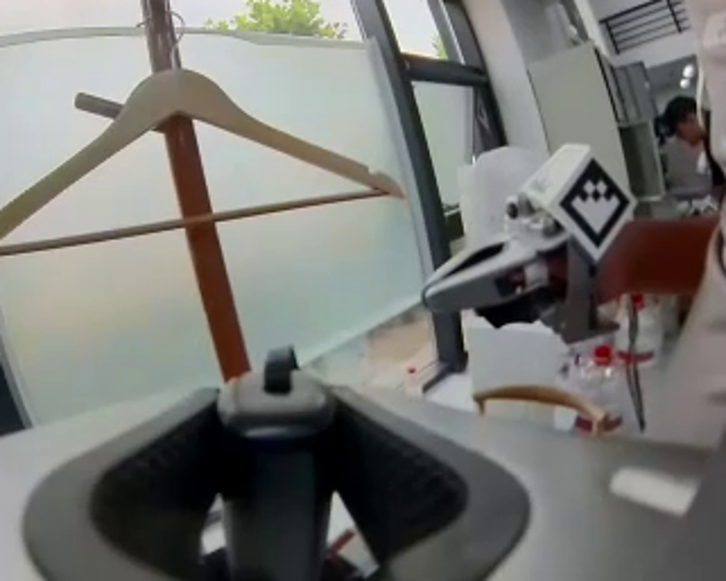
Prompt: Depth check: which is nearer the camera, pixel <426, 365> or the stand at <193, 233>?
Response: stand at <193, 233>

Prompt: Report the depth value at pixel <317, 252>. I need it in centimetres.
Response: 125

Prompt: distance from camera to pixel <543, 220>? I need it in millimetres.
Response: 293

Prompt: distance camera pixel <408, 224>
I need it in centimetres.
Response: 159

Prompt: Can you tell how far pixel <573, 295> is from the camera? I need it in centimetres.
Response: 30

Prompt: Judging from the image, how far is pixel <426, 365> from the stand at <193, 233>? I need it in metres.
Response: 1.61

